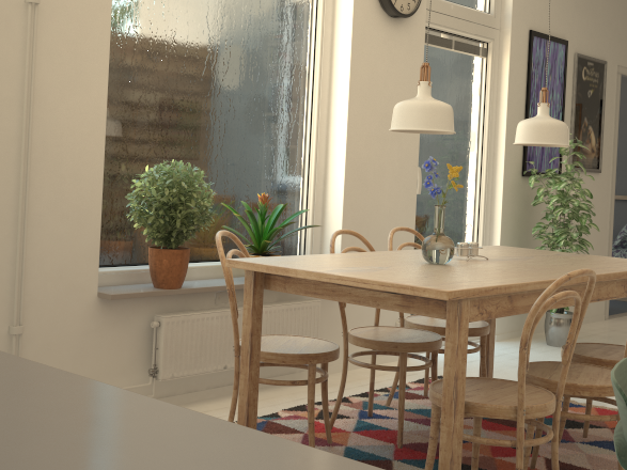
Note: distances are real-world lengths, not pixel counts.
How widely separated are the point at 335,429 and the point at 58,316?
1217 millimetres

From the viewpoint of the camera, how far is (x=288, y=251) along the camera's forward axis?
5.01 metres

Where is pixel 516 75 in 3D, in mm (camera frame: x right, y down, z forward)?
(1360, -1071, 6302)

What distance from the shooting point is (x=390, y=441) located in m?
3.83

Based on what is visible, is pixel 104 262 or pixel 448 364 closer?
pixel 448 364

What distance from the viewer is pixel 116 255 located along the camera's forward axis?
417 centimetres

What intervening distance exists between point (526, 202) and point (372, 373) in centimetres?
283

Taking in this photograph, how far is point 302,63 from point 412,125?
1934 mm

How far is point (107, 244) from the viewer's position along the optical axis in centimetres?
413

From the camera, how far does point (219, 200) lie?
460 cm

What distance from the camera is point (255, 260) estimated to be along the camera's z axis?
3.22 metres

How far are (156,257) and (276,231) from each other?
632 mm

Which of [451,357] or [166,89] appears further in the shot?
[166,89]

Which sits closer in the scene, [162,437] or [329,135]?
[162,437]

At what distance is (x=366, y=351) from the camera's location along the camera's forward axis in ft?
13.3

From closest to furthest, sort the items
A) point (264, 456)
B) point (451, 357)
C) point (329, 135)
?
point (264, 456) → point (451, 357) → point (329, 135)

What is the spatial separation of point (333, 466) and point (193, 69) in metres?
4.09

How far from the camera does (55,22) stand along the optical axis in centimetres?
363

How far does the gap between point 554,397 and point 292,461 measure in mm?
2587

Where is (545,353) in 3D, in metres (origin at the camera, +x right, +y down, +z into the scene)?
(1.46, 0.74, 6.02)

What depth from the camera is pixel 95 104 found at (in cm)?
380

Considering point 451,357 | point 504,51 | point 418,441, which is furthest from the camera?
point 504,51

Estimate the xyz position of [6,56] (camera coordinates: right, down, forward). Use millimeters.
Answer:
(-1142, -666, 3490)
